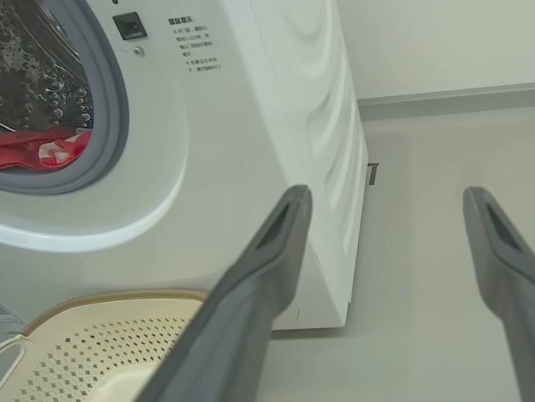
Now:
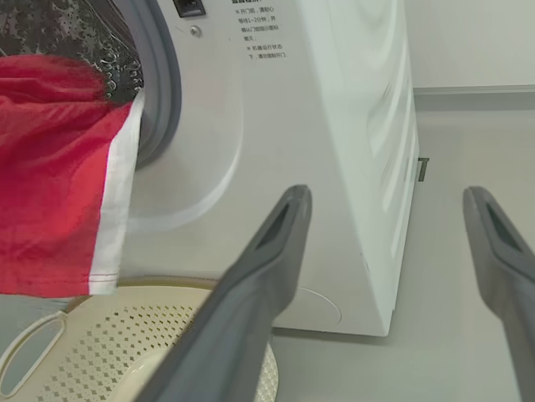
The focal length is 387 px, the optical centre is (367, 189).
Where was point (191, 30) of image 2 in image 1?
[135, 51]
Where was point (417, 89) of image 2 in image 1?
[362, 99]
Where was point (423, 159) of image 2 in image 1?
[373, 164]
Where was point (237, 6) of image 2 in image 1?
[174, 27]
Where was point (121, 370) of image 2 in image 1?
[85, 391]
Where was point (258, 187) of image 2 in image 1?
[208, 192]
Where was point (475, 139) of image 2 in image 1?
[420, 142]
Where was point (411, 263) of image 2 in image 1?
[366, 260]
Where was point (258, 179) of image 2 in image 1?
[207, 183]
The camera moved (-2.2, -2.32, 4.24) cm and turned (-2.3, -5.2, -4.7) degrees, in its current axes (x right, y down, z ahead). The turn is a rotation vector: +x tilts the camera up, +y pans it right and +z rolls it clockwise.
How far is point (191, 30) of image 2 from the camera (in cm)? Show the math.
Same point in image 1: (135, 51)
Lens distortion: small
With the camera's turn undone = (135, 51) rotated by (2.3, 5.2, 4.7) degrees = (189, 24)
Shift in y = 24 - 30 = -6 px, too small to triangulate
Estimated depth ~ 29.6 cm
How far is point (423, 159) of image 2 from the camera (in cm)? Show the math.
Same point in image 1: (373, 164)
Lens distortion: small
With the camera's turn undone = (373, 164) rotated by (2.3, 5.2, 4.7) degrees = (411, 150)
Shift in x = 411 - 423 = -12 px
Pixels from centre = 411 - 367 = 44 px
Depth = (focal length * move right - pixels from centre * move ahead) / shift = (387 * (-2.2) - 44 * 4.24) / (-12) = (-851.4 - 186.56) / (-12) = -1037.96 / (-12) = 86.5 cm
